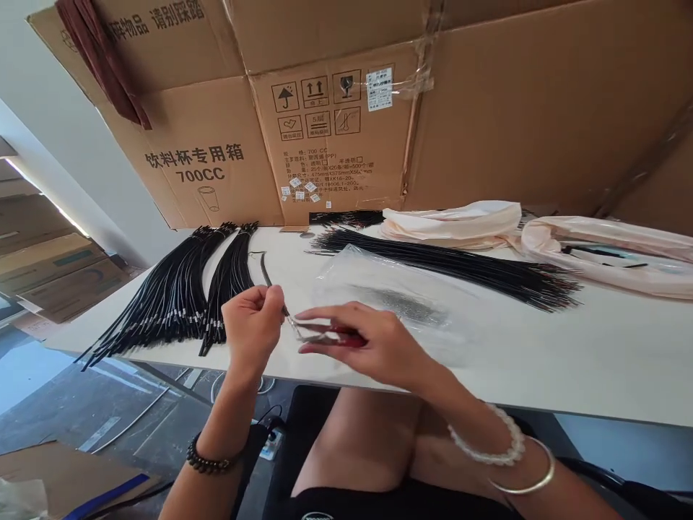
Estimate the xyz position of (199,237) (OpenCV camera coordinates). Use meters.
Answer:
(-0.473, -0.099, 0.674)

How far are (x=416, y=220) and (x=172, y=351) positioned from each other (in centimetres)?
62.4

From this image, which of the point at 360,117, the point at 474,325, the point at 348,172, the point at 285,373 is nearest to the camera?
the point at 285,373

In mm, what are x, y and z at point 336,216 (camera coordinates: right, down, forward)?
(-39, -205, 823)

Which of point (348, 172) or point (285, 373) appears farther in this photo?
point (348, 172)

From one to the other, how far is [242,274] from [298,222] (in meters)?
0.35

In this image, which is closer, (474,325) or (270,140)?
(474,325)

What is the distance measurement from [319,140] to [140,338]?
0.69 meters

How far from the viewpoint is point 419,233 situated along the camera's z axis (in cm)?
59.1

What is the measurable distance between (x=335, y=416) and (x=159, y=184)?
973 millimetres

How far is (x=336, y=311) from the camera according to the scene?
0.19 m

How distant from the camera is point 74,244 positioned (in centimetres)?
124.4

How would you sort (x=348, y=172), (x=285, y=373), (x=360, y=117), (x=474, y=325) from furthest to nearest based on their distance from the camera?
(x=348, y=172)
(x=360, y=117)
(x=474, y=325)
(x=285, y=373)

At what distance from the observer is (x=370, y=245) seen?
2.012 ft

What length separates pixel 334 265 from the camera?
0.41 m

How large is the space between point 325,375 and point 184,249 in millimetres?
570

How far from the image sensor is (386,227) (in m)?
0.68

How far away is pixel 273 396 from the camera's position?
35.82 inches

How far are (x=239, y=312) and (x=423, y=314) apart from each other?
1.022 ft

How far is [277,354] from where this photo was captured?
0.33 metres

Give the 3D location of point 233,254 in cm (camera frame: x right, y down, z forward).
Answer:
(-30.2, -2.0, 57.4)

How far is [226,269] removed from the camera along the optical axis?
1.725ft

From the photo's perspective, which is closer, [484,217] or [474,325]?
[474,325]
